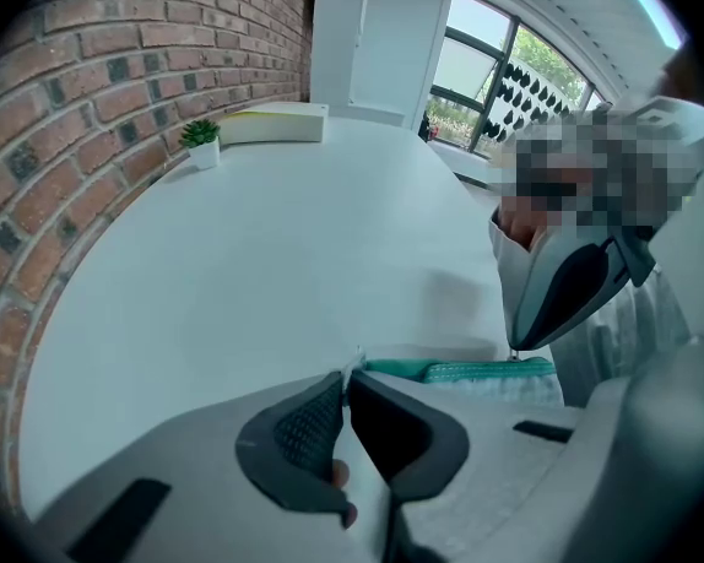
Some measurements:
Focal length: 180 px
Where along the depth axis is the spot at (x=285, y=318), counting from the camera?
about 12.7 cm
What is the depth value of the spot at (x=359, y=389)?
about 9.1 cm
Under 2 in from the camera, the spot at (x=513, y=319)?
no
